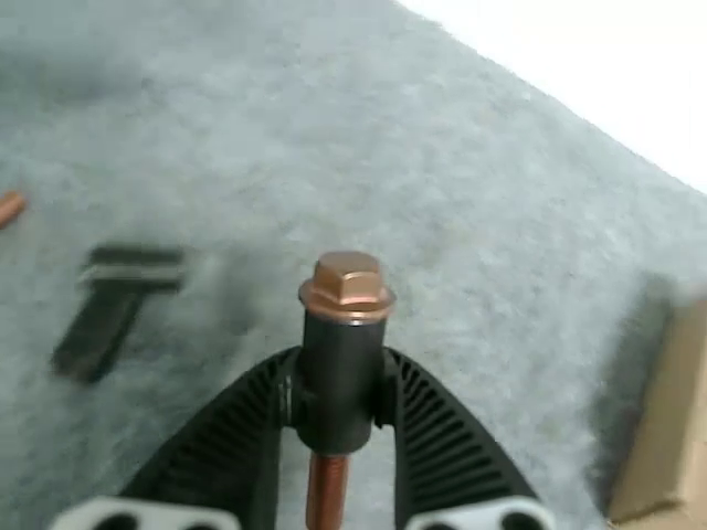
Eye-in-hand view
- camera to pixel 71,287 distance pls
A: 95 mm
B: 47 mm
C: 23 mm
D: 191 mm
- D
- Tell me the distance from the viewpoint to pixel 180,209.
A: 450 mm
B: 228 mm
- B
- What's the depth of pixel 238,84 in this frame?
A: 159 mm
B: 85 mm
C: 297 mm
- C
- Along the viewing direction, how far away is pixel 440,463?
A: 354 mm
B: 88 mm
C: 176 mm
- B
- Less than 200 mm between the lens and pixel 494,495?
A: Yes
B: No
- A
